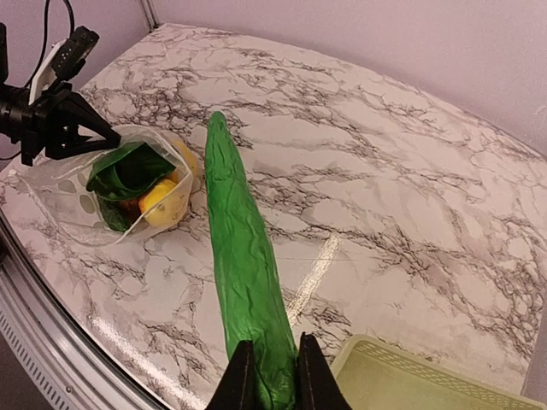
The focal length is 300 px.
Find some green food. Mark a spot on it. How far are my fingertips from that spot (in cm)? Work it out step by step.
Where the fingertips would meet: pixel (269, 352), depth ≈ 9.4 cm
Green food: pixel (245, 271), depth ≈ 12.0 cm
Forward = object depth - fingertip depth = 12.0 - 9.4 = 2.6 cm
Right of the fingertips ≈ -1.0 cm
Down from the fingertips ≈ -2.4 cm
Straight-line distance = √(forward² + right² + down²) = √(2.6² + (-1.0)² + (-2.4)²) = 3.7 cm
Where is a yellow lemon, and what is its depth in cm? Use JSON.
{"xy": [169, 211], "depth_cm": 31.6}
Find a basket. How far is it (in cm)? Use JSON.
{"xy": [379, 377], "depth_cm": 29.6}
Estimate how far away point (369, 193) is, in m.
0.422
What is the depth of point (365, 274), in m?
0.364
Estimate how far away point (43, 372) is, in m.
0.308
